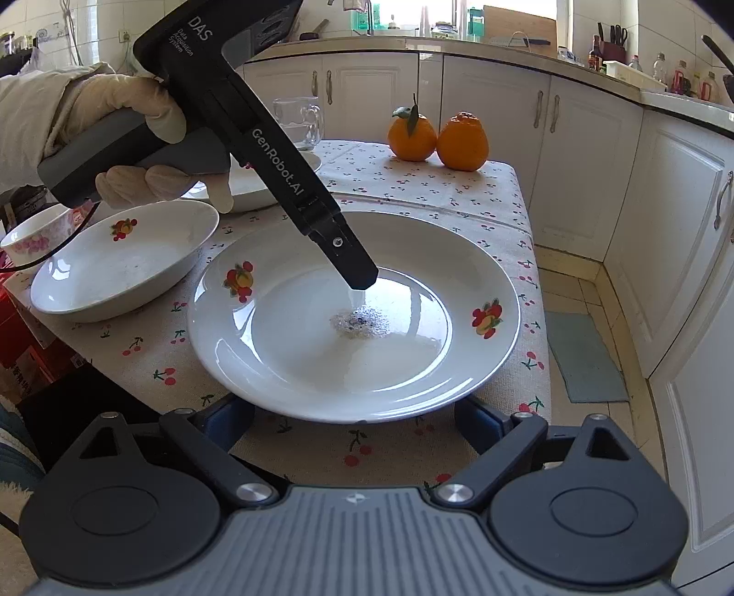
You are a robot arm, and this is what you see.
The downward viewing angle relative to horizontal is 37 degrees.
